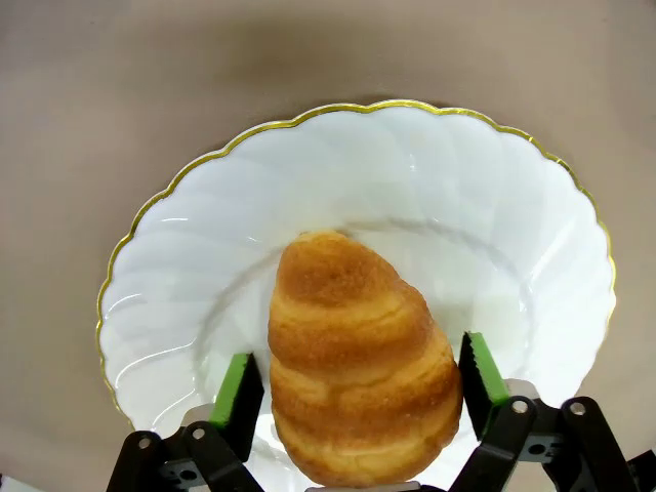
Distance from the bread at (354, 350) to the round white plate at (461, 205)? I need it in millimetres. 53
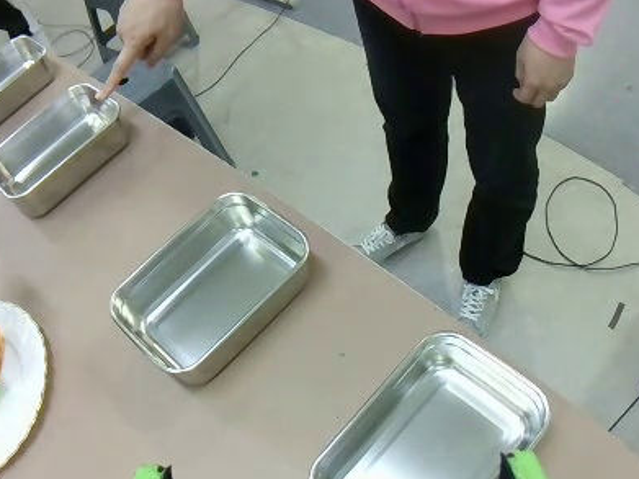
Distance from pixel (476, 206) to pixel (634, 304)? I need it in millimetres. 603
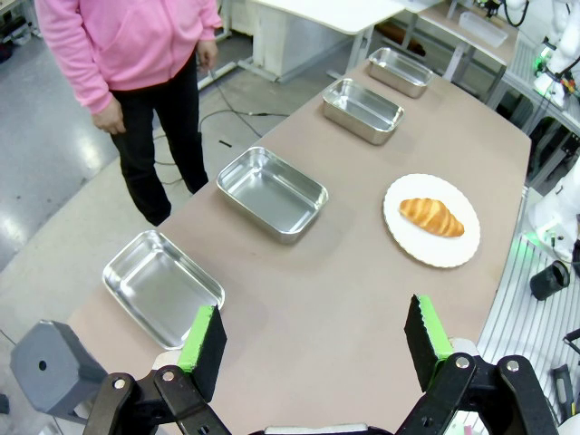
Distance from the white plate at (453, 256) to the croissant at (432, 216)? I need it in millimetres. 90
